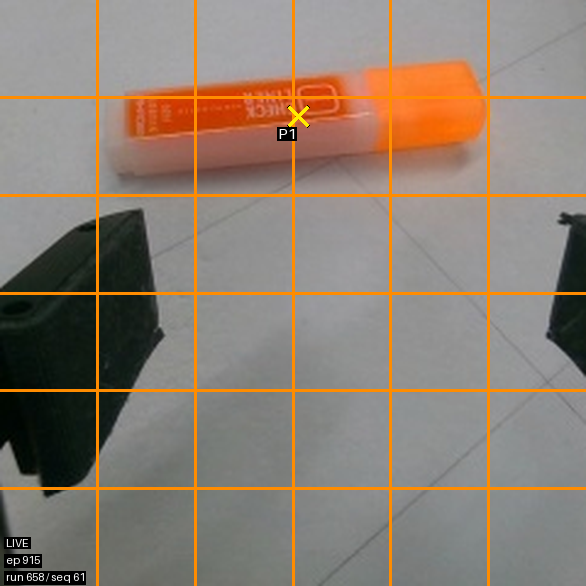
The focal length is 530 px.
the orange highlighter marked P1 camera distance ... 0.16 m
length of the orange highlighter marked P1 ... 0.11 m
